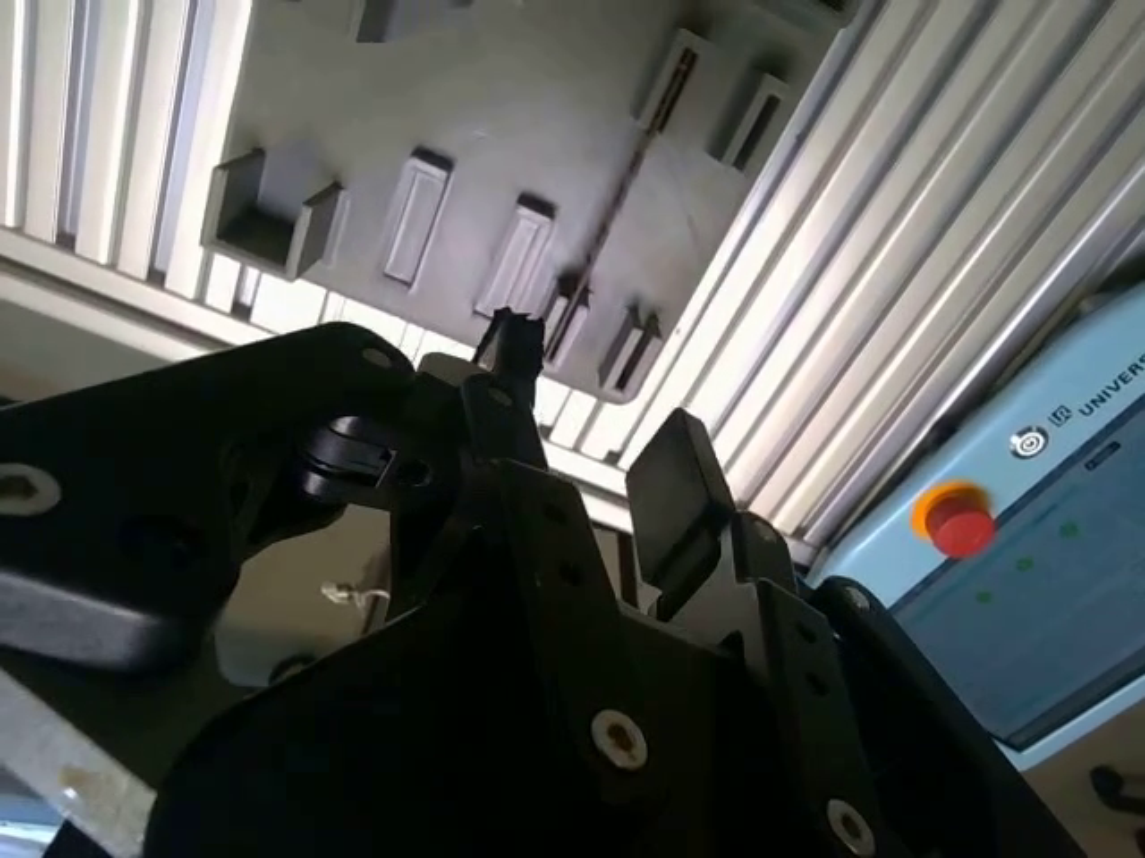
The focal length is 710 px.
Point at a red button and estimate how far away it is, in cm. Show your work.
Pixel: (959, 528)
Opposite edges: (946, 498), (974, 554)
Span in pixels = √((974 − 946)² + (554 − 498)²) = 63 px
True span ≈ 3.0 cm
Distance from the camera = focal length × true span ÷ span in pixels = 710 × 3.0 ÷ 63 = 33.8 cm
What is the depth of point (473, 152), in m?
0.292
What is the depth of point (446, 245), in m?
0.311
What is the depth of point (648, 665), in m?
0.083
